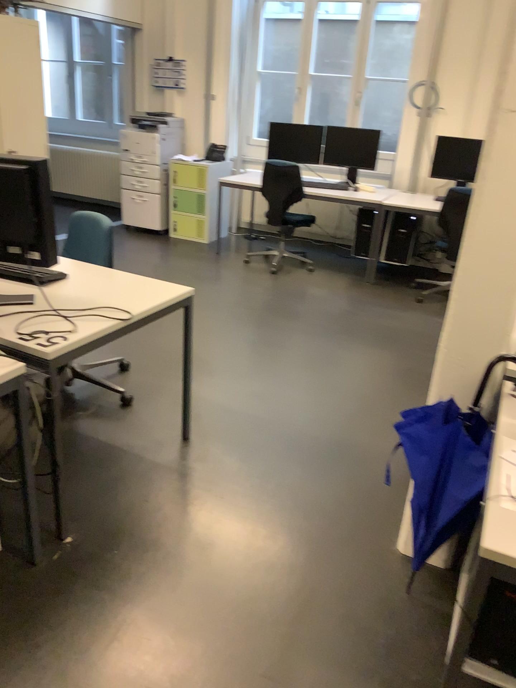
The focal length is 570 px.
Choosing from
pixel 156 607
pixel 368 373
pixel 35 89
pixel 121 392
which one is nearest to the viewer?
pixel 156 607

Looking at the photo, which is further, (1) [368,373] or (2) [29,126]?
(2) [29,126]

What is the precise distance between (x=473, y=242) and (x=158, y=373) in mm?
2058

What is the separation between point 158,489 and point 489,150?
1.69 m

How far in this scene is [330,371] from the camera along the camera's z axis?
134 inches

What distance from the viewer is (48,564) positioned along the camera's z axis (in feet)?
6.23

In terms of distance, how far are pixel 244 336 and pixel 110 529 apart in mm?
1949

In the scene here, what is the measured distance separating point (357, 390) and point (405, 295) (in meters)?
1.89

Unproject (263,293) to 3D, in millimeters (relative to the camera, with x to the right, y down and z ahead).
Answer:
(52, -357, 4695)

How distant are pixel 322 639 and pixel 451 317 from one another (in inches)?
40.8

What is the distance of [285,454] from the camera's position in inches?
102

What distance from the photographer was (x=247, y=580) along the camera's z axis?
6.22 feet

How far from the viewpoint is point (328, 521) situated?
86.1 inches

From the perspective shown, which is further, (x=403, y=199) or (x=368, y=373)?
(x=403, y=199)

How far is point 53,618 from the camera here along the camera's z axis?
1.71 meters

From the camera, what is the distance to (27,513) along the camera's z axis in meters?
1.83

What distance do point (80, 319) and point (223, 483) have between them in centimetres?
90

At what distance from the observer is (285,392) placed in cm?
313

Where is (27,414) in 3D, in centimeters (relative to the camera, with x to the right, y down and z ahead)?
(-69, 23, 171)

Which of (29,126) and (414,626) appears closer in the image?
(414,626)

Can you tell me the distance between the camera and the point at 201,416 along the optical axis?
2850mm

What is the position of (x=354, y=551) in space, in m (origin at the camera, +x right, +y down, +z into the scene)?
(0.35, 0.77, 2.06)

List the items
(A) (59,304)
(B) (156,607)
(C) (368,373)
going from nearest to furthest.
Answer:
1. (B) (156,607)
2. (A) (59,304)
3. (C) (368,373)
